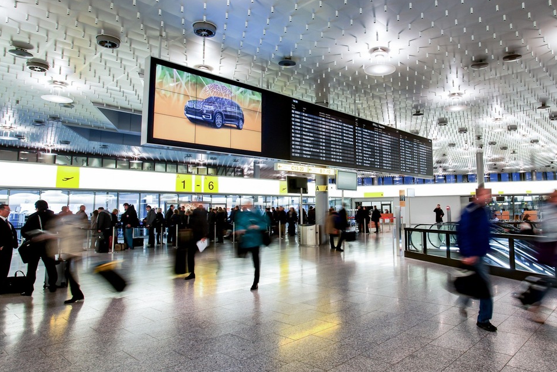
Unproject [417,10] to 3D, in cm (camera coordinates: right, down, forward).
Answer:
(242, -305, 605)

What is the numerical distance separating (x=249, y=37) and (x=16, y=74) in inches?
248

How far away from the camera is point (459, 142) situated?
57.8ft

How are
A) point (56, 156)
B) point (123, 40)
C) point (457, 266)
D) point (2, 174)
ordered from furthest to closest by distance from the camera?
point (56, 156), point (2, 174), point (457, 266), point (123, 40)

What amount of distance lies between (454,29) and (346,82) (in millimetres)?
3245

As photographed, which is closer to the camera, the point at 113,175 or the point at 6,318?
the point at 6,318

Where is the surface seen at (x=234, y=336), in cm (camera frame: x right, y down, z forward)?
(-52, 181, 431)

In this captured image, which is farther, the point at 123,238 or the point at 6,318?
the point at 123,238

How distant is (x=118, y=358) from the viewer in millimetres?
3778

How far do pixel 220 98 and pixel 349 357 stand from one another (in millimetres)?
5212

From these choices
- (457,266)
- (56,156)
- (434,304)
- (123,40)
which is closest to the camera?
(434,304)

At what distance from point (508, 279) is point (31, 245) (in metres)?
9.69

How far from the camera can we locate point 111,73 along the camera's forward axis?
30.0 ft

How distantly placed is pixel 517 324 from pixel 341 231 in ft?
29.3

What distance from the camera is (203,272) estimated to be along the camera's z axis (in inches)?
362

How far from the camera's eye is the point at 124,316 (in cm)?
541

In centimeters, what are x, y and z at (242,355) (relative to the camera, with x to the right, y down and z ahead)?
(-37, 175, 369)

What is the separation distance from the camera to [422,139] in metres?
12.5

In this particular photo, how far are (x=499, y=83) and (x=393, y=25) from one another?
489 cm

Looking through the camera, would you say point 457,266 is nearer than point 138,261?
Yes

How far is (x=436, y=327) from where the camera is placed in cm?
436

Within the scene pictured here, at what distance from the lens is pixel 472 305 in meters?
5.27

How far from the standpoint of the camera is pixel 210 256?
12.6 meters
